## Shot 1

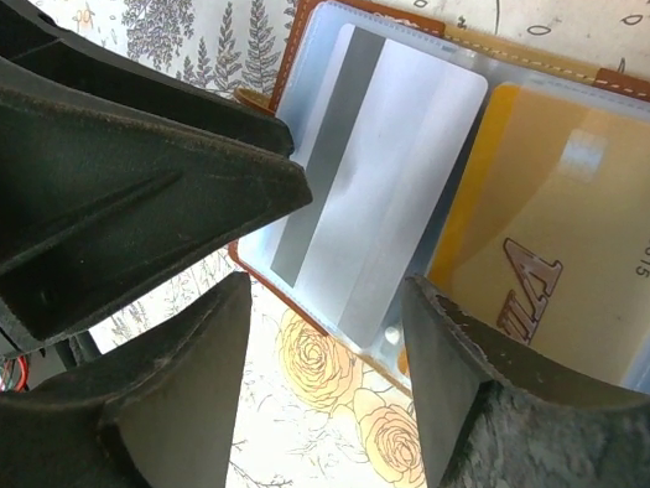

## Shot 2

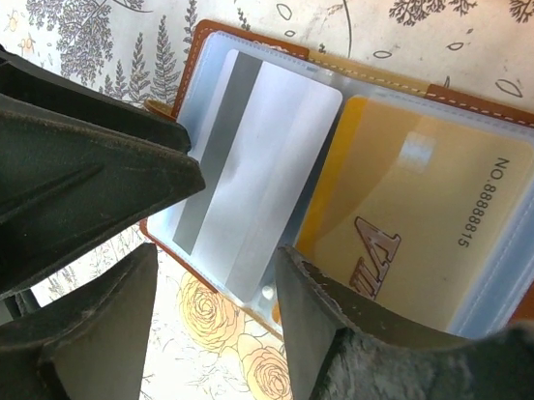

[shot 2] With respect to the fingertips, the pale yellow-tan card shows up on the right side of the frame.
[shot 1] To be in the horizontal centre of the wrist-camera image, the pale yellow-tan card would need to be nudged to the left.
